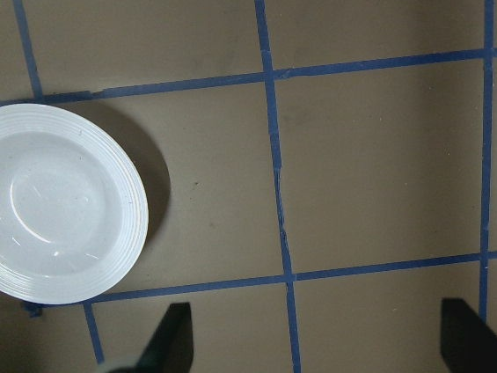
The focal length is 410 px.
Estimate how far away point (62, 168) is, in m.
0.44
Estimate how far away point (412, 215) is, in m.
0.48
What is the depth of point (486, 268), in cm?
49.7
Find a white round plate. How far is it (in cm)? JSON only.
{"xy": [75, 209], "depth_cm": 45.2}
